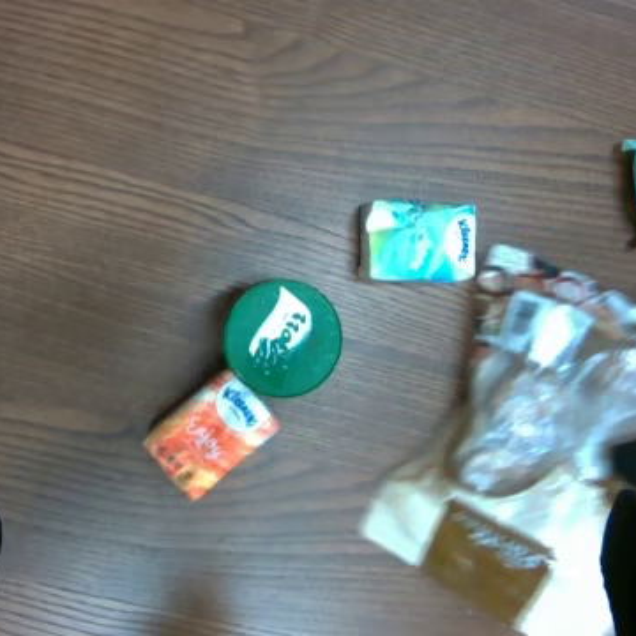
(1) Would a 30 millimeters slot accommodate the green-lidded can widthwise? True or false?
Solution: False
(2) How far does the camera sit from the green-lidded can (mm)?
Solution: 307
